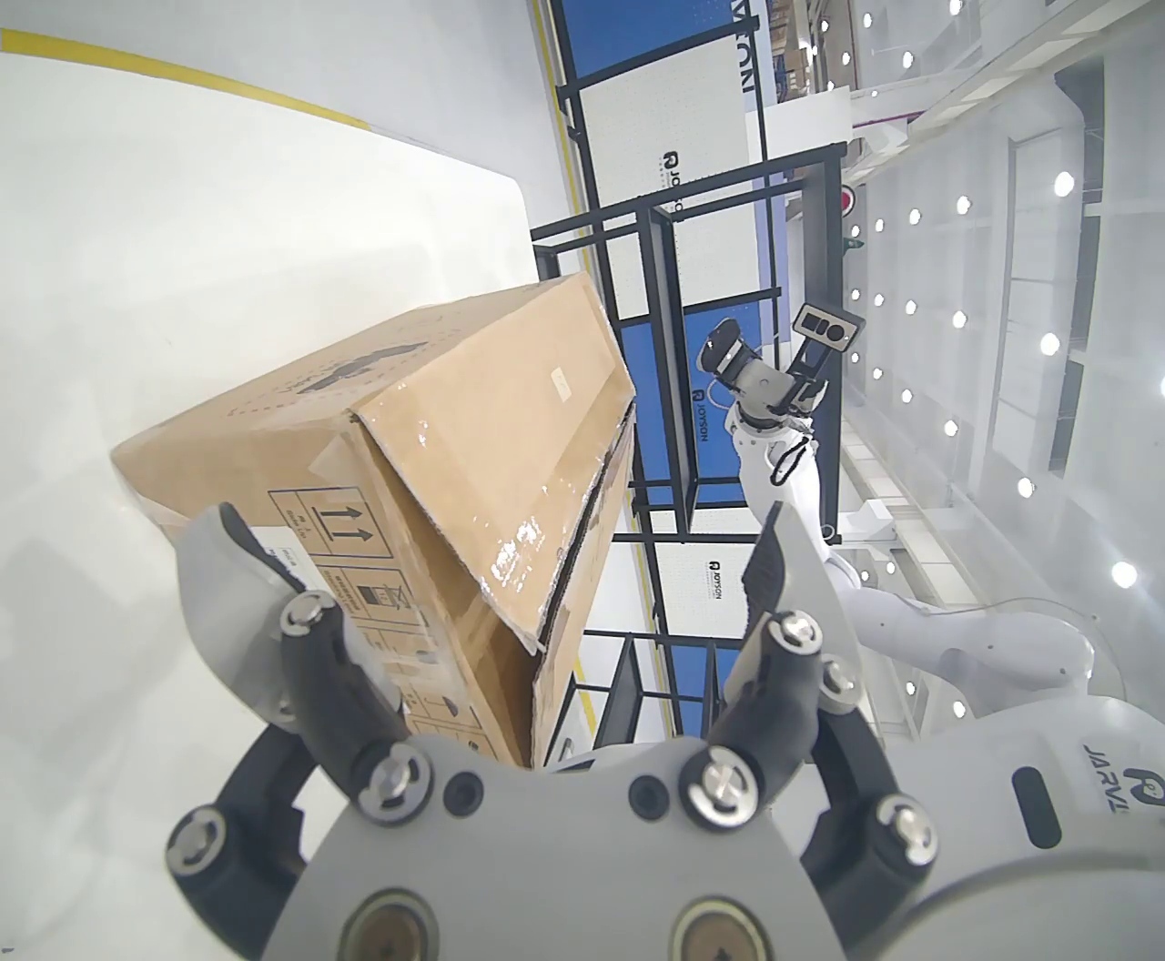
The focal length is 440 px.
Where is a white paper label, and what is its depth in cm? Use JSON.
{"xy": [280, 541], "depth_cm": 16.3}
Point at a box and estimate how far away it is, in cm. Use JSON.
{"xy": [434, 469], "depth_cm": 14.2}
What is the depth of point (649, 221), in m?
0.837
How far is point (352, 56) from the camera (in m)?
1.157
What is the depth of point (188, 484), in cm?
16.8
